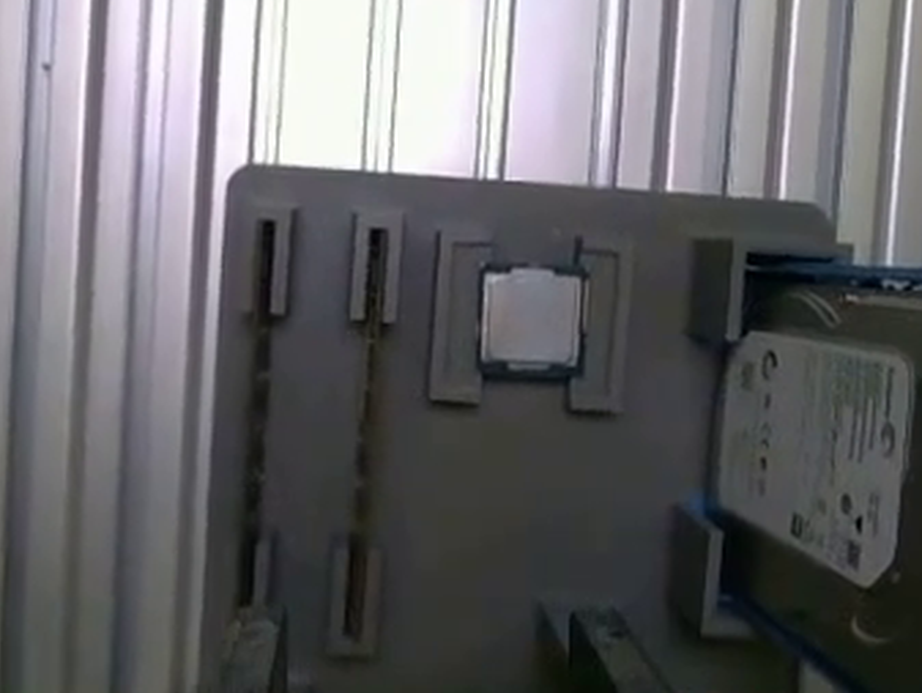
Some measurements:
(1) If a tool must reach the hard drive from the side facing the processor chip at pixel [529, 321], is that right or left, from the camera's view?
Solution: Left
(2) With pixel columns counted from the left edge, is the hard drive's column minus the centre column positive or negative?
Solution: Positive
